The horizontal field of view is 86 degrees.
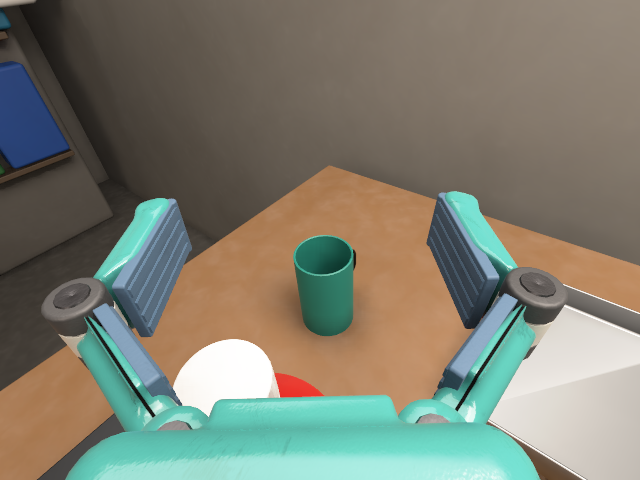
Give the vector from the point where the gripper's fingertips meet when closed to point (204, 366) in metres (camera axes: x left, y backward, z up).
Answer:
(0.038, 0.008, -0.055)

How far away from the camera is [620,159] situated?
564mm

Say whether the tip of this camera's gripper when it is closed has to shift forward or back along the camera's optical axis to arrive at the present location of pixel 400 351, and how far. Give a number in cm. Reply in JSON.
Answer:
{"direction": "forward", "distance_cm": 27.8}

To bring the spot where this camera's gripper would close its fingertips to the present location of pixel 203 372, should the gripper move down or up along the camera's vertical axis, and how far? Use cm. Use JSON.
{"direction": "down", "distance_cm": 5.6}

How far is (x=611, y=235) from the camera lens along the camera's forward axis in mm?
633

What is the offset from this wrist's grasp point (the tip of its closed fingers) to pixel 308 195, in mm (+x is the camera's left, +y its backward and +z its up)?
(18, -548, 80)

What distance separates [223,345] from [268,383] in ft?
0.082

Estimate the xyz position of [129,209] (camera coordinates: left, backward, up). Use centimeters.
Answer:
(116.3, -211.2, 18.6)

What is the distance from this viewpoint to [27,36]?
6.030 feet

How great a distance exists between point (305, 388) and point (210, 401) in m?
0.076

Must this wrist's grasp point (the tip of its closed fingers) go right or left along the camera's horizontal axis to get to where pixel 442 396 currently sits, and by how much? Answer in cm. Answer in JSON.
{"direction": "right", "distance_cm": 3.2}

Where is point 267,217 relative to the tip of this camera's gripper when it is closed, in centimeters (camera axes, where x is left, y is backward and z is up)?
(9.2, -50.1, 3.4)

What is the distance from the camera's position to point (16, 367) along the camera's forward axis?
4.346ft

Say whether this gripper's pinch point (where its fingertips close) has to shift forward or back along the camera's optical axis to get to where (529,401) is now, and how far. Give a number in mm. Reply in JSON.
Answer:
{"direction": "forward", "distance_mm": 221}

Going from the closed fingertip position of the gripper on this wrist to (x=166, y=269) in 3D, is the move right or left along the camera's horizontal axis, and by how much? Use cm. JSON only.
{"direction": "left", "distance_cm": 4.8}

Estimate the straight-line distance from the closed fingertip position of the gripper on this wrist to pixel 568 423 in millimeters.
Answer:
372

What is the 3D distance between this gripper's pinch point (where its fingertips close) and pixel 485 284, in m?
0.067

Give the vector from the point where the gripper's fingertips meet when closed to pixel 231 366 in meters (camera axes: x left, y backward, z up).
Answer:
(0.028, 0.009, -0.054)

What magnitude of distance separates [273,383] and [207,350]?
0.030 metres

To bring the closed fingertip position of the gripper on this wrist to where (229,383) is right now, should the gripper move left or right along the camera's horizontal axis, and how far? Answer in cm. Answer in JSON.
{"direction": "left", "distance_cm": 2.8}
